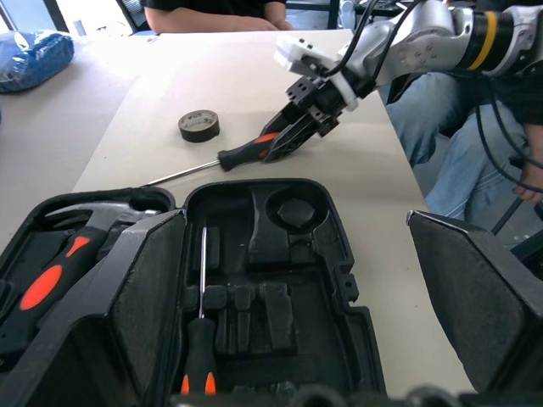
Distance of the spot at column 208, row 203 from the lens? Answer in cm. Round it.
about 33 centimeters
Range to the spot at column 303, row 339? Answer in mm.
about 241 millimeters
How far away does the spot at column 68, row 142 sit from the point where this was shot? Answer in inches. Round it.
about 17 inches
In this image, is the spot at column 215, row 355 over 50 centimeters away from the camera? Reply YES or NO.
NO
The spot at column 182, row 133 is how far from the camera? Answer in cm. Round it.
about 43 centimeters
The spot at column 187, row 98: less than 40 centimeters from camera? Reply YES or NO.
NO
